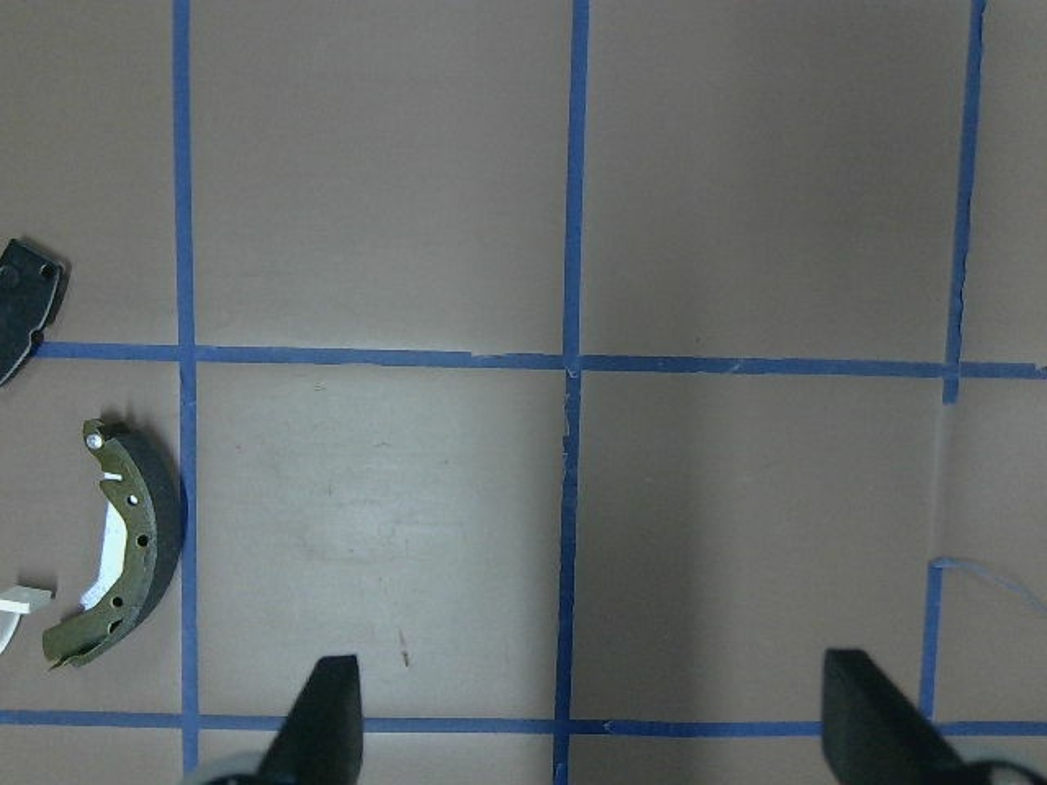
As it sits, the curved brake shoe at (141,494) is 26 millimetres tall.
